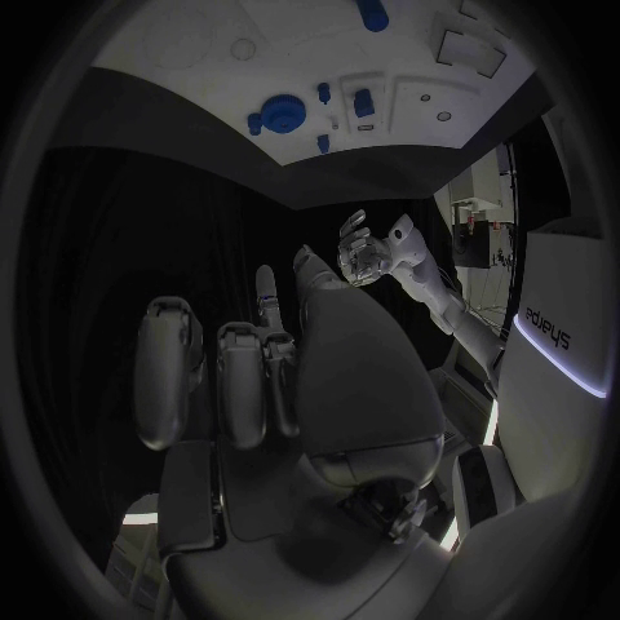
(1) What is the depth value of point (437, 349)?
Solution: I'd estimate 125.0 cm.
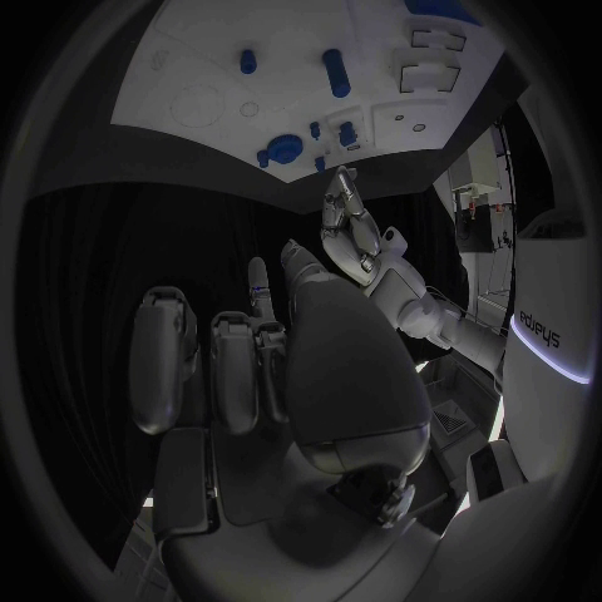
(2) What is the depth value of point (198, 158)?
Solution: I'd estimate 21.3 cm.
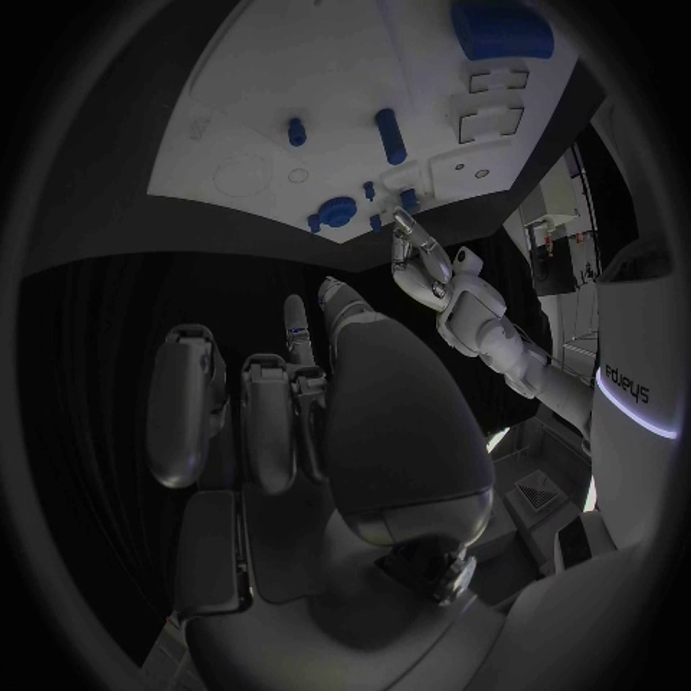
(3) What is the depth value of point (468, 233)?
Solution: I'd estimate 51.3 cm.
